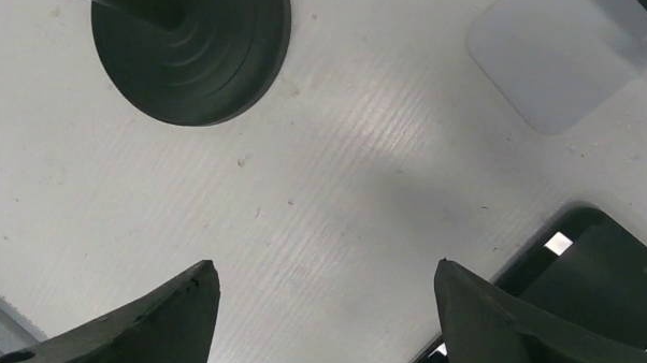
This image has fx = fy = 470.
1. Scanning this photo from bottom to top, which of the round black disc or the black phone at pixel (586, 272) do you reach last?
the round black disc
2. Name the side of the black phone where the round black disc isn't, right or left.
right
3. Starting above the black phone, does the gripper need to move left in the image to reach the round black disc?
yes
